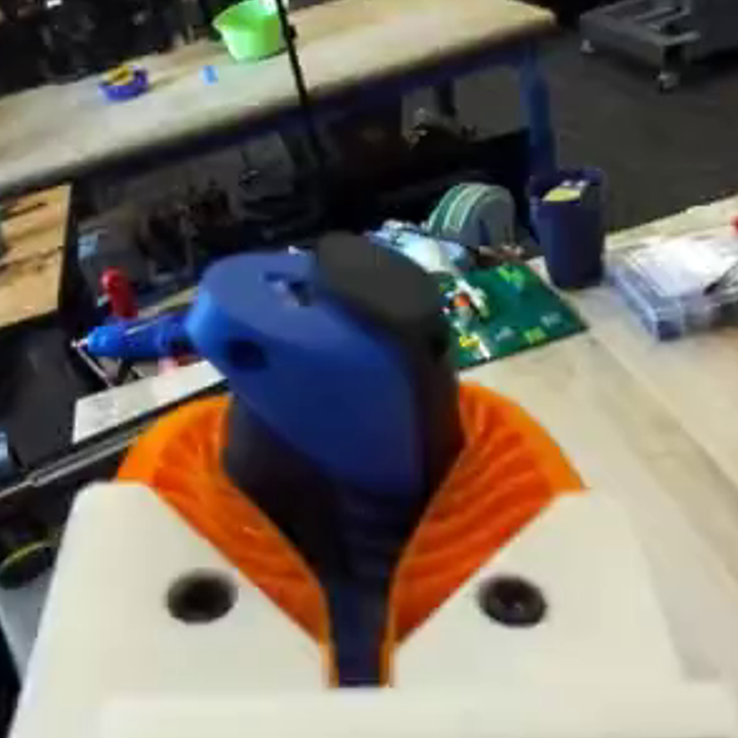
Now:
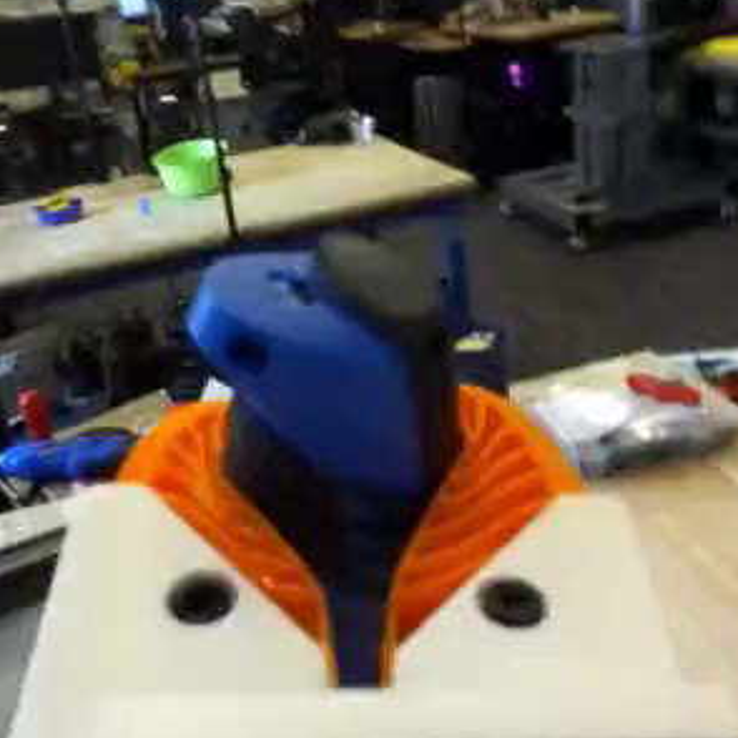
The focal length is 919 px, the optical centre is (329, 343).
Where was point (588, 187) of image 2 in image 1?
[678, 15]
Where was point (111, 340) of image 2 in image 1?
[189, 214]
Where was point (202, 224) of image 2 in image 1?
[269, 88]
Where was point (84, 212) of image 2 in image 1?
[149, 84]
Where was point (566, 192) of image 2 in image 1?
[653, 22]
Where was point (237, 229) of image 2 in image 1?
[305, 91]
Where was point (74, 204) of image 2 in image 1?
[139, 76]
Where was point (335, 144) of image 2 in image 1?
out of view
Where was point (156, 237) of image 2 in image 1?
[224, 105]
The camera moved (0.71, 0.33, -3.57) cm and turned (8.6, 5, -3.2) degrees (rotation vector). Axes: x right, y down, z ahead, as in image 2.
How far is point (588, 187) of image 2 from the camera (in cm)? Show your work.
Same point in image 1: (678, 15)
Lens distortion: small
Corrected for the turn = (678, 15) rotated by (-8.6, -5, 3.2) degrees = (590, 187)
Disparity in x = 590 − 588 = 2 px, too small to triangulate
Depth ≈ 431.3 cm
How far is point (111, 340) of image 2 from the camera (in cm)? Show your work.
Same point in image 1: (189, 214)
Lens distortion: small
Corrected for the turn = (189, 214) rotated by (-8.6, -5, 3.2) degrees = (111, 342)
Disparity in y = 342 − 340 = 2 px, too small to triangulate
Depth ≈ 235.8 cm
